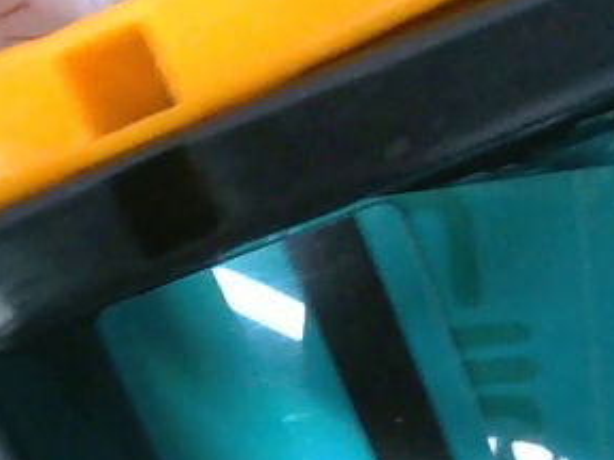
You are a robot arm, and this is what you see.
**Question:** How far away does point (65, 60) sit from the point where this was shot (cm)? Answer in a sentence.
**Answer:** I'd estimate 6.4 centimeters.

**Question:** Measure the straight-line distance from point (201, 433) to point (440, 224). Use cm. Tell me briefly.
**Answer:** Around 5.0 centimeters.

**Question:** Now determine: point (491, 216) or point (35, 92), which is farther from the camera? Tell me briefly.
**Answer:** Point (491, 216), I'd say.

